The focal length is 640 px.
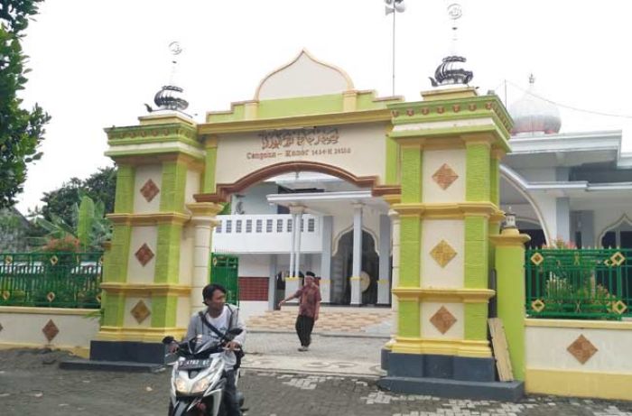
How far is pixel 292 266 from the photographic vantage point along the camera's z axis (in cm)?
2162

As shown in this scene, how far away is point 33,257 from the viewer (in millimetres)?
10633

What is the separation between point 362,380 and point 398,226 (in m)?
2.07

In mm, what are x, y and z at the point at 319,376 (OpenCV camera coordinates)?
(41, 2205, 8422)

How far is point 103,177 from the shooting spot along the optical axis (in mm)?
34375

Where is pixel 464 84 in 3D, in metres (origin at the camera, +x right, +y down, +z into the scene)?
(1.90, -1.58, 8.24)

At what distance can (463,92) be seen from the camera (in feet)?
26.7

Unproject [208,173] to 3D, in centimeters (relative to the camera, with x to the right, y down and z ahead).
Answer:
(-162, -51, 968)

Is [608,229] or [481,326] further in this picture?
[608,229]

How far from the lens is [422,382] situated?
24.9ft

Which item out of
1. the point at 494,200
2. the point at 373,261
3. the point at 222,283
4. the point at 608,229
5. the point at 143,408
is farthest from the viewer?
the point at 373,261

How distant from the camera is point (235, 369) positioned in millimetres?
5082

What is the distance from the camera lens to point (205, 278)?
9.80 m

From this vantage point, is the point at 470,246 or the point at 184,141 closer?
the point at 470,246

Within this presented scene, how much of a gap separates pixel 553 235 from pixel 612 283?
10.0 m

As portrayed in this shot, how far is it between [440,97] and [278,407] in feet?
14.0

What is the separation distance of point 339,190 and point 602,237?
8.70 meters

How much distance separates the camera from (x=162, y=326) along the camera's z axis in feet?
30.1

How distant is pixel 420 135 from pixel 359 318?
1165cm

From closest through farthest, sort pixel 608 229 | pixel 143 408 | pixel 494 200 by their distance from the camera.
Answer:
1. pixel 143 408
2. pixel 494 200
3. pixel 608 229

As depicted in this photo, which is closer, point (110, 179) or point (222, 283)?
point (222, 283)

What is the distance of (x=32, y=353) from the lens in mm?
10102

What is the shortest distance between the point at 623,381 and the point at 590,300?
980mm
